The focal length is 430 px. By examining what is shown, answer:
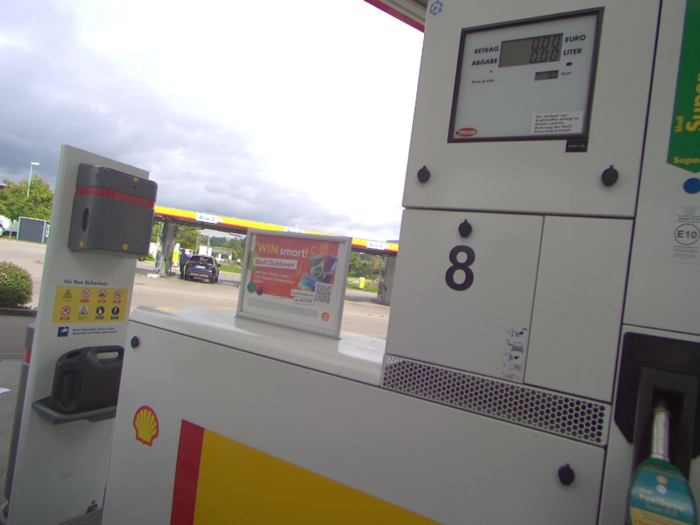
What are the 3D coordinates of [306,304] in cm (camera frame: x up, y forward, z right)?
(-199, 2109, -214)

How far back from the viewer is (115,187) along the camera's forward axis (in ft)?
5.71

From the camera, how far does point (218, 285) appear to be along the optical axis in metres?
23.8

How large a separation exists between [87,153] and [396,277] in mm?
26535

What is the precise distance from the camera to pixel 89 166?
202 cm

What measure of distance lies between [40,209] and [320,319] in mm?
47766

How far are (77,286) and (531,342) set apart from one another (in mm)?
17589

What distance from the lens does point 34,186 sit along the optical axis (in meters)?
48.8

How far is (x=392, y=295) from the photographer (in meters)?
28.5

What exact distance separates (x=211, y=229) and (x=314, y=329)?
1882cm

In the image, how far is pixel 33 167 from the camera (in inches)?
1844

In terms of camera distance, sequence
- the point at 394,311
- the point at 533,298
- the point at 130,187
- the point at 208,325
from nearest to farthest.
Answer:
the point at 130,187
the point at 208,325
the point at 394,311
the point at 533,298

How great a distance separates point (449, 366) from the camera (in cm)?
906

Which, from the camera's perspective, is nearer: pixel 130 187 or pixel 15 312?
pixel 130 187

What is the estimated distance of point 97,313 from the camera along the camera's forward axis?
10280 millimetres

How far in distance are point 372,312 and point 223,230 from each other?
13.1 meters

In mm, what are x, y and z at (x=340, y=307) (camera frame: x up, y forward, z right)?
(-2280, 22363, -474)

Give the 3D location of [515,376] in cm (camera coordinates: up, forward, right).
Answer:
(-232, 909, 350)

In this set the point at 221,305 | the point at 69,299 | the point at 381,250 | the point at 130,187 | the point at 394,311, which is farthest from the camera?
the point at 381,250

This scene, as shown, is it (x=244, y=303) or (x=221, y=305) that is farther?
(x=244, y=303)

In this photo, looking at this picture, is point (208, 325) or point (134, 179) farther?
point (208, 325)

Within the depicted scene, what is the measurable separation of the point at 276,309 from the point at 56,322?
30.4 ft

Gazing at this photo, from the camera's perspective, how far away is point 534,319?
1068 inches
